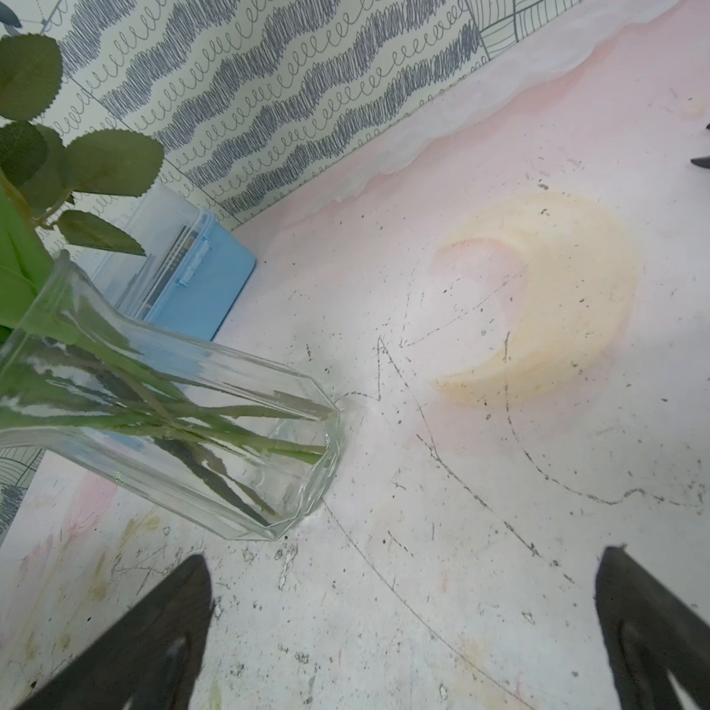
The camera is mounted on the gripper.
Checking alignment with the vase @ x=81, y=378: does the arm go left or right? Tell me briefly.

Left, no doubt.

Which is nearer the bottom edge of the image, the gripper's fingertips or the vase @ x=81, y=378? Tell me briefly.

The gripper's fingertips are nearer the bottom of the image than the vase @ x=81, y=378.

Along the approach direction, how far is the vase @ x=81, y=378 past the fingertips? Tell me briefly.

Around 0.089m to go.

